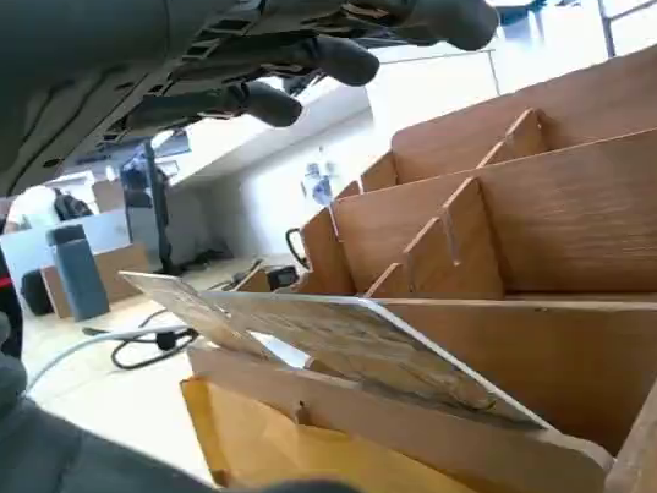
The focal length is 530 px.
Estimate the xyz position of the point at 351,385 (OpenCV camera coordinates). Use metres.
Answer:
(0.006, 0.035, 0.131)

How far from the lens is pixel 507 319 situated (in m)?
0.118

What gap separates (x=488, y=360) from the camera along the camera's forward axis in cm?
12.7

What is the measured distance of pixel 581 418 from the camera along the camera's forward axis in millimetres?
112

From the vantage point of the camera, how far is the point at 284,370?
0.160m

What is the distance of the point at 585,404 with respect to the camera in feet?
0.360

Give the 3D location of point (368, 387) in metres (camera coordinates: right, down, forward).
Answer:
(0.010, 0.034, 0.127)

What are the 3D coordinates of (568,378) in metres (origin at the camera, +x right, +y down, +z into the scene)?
(0.053, 0.029, 0.111)

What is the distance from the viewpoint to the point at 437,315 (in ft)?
0.447

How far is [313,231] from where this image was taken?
0.931 ft

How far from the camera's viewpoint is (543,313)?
0.359ft

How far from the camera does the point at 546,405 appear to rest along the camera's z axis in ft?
0.388
